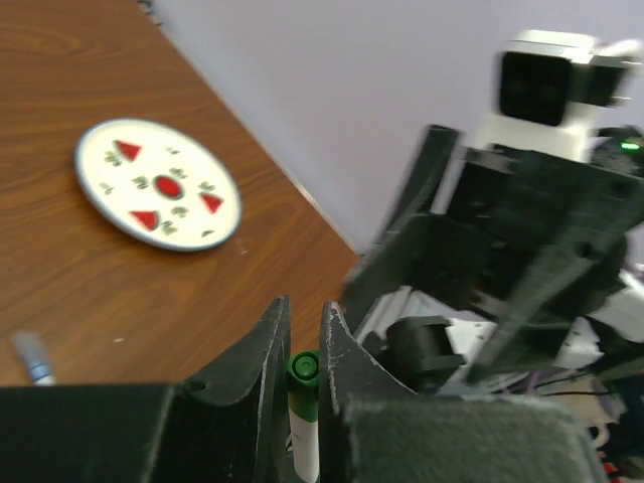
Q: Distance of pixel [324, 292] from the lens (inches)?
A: Roughly 24.0 in.
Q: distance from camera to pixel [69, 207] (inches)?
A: Roughly 16.1 in.
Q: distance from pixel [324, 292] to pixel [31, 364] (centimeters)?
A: It comes to 38.1 cm.
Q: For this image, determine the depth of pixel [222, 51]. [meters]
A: The depth is 0.779 m.
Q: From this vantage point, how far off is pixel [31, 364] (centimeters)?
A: It's roughly 30.3 cm from the lens.
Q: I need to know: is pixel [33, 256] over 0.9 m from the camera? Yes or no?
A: no
